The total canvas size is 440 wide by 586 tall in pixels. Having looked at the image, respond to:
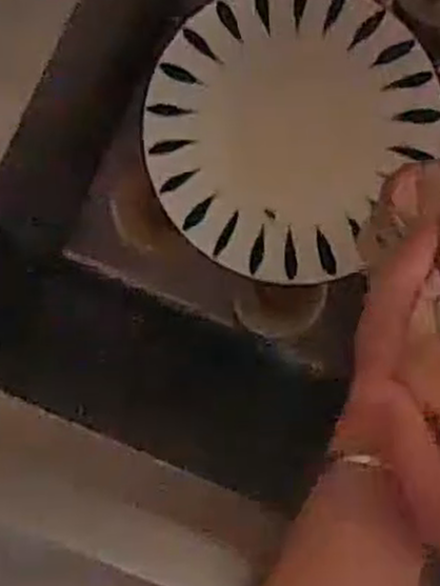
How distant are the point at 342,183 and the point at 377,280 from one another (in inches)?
5.45

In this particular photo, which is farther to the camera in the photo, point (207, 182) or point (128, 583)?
point (207, 182)

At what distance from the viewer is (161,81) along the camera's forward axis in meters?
0.509

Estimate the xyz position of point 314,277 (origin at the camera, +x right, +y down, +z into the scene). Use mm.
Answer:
(62, -11, 542)

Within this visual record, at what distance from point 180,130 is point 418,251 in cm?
18.8

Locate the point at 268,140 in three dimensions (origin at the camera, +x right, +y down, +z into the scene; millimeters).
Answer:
(32, -102, 542)

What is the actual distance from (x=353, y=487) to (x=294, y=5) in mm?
299

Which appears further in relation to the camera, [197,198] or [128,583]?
[197,198]

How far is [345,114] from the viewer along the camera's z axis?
21.07 inches

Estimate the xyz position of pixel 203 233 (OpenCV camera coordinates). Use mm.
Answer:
(-11, -40, 540)

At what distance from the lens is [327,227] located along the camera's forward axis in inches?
21.81

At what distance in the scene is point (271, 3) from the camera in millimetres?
506

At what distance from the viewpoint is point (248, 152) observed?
0.543m

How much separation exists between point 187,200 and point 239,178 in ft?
0.128

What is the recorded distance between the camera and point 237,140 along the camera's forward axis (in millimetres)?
540

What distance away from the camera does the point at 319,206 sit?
0.554m

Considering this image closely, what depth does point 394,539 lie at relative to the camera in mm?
371

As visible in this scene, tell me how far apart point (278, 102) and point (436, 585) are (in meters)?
0.310

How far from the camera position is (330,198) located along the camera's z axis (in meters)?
0.553

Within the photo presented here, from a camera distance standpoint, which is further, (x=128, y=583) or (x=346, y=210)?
(x=346, y=210)

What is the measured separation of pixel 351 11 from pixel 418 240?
178 mm
